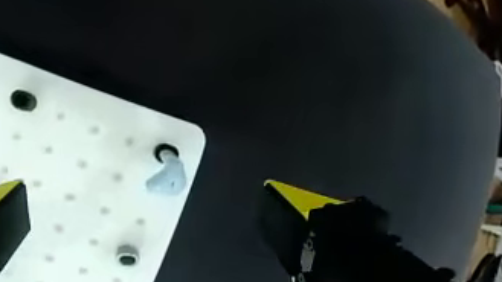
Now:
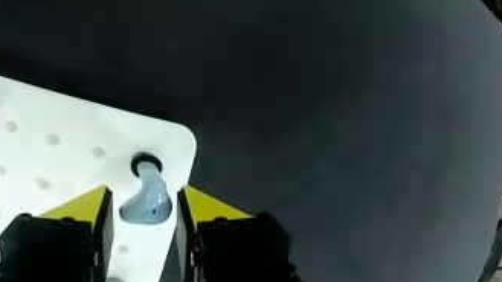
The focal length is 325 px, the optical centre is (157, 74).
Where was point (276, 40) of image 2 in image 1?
[277, 64]
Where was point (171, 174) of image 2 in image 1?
[187, 162]
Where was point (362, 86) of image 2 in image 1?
[346, 107]
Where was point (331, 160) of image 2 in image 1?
[315, 166]
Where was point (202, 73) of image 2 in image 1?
[215, 86]
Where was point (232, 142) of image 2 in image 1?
[235, 142]
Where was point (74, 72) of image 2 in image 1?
[114, 76]
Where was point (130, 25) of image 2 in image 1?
[162, 43]
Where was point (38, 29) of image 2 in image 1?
[87, 39]
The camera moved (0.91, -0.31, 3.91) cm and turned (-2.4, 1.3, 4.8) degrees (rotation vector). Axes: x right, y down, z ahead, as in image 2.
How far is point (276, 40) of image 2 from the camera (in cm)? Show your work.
Match in image 1: (277, 64)
Lens distortion: too large to triangulate
Estimated depth: about 15.6 cm
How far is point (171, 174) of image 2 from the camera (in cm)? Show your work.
Match in image 1: (187, 162)
Lens distortion: small
Corrected for the turn = (187, 162) rotated by (2.4, -1.3, -4.8) degrees = (186, 145)
Shift in y = 145 - 174 = -29 px
Pixels from centre = 145 - 74 = 71 px
Depth = (focal length * move down - pixels from centre * move ahead) / shift = (325 * (-0.31) - 71 * 3.91) / (-29) = (-100.75 - 277.61) / (-29) = -378.36 / (-29) = 13.0 cm
